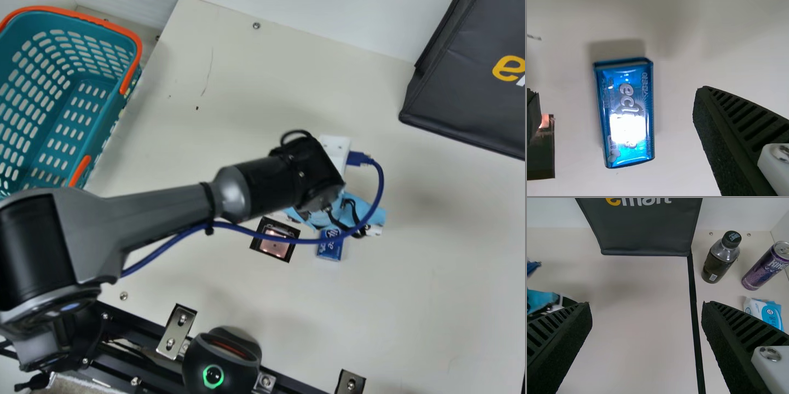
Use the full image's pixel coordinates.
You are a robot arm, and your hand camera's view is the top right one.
**is the blue box at (625,114) thinner than 60 mm across**
yes

**What's the distance from my viewpoint to the blue box at (625,114)? (Unit: mm) Digits only.**
148

